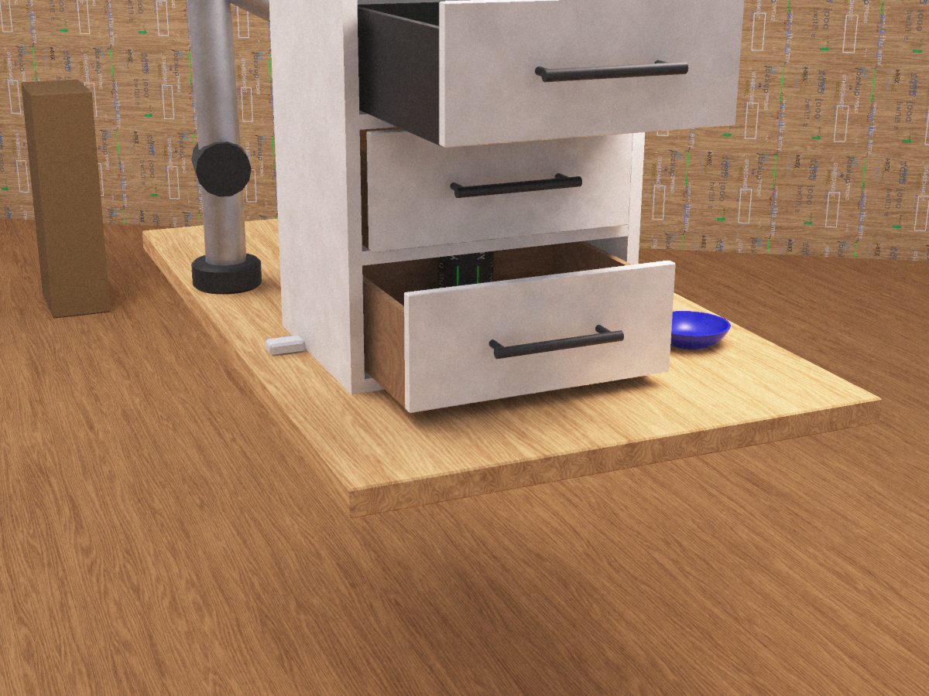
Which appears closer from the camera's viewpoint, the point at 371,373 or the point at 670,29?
the point at 670,29

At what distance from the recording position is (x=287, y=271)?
5.205 ft

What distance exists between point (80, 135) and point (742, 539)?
2104mm

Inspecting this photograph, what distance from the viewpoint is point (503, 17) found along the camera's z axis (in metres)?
1.145

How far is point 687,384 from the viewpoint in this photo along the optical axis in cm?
145.5

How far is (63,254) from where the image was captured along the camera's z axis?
3642mm

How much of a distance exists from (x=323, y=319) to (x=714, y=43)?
522mm

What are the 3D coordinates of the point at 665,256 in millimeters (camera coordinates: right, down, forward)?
(656, -299, 4345)

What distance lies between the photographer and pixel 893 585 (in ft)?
7.595

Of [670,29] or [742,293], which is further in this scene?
[742,293]

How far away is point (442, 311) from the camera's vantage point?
4.291 ft

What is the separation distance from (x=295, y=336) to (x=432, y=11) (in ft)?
1.346

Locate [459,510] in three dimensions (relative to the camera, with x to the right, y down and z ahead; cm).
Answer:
(-1.0, 31.4, 258.0)

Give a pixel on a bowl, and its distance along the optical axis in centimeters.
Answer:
(697, 329), 160.9 centimeters

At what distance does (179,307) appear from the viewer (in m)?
3.792

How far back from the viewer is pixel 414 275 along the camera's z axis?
1572 mm

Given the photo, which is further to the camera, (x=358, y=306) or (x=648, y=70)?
(x=358, y=306)

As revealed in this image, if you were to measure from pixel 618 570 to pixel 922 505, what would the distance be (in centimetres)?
68.1
